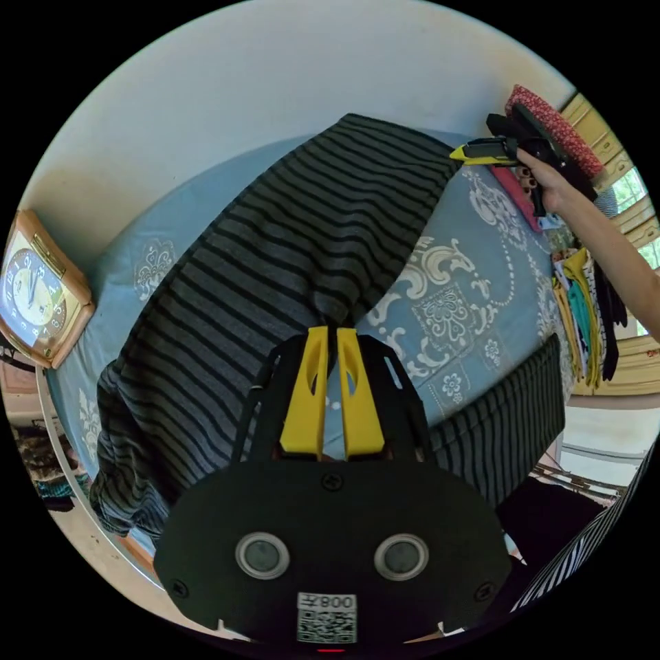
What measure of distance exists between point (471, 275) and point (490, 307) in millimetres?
71

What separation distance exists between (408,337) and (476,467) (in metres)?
0.280

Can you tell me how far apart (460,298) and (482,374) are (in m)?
0.137

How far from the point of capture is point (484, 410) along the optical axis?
0.256 metres

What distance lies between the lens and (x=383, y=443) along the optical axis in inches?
2.48

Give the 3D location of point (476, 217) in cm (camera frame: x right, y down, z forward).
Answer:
(29.1, -24.1, 28.6)

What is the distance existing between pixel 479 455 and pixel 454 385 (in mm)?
150

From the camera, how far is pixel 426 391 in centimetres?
26.1

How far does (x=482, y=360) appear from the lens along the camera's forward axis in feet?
0.904

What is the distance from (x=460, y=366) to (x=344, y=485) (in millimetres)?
302

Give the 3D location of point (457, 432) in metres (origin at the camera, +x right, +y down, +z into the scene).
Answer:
(0.197, 0.154, 0.248)

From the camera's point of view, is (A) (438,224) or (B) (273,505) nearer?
(B) (273,505)

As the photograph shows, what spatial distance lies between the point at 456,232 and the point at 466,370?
248 mm

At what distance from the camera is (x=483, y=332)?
281 millimetres

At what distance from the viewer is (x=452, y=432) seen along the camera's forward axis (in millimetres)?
248

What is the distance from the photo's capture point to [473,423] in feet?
0.822

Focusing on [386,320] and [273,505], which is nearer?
[273,505]

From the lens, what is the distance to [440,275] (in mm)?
277

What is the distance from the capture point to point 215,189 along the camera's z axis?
235 mm

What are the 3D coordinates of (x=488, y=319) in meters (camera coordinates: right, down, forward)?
(0.282, -0.030, 0.285)

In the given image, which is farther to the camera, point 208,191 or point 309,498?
point 208,191
